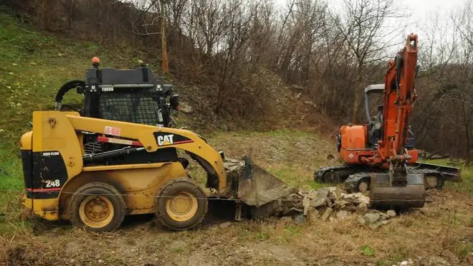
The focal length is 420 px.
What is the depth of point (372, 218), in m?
6.77
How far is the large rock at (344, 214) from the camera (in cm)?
693.0
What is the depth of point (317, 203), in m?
7.27
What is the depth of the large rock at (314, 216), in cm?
692.2
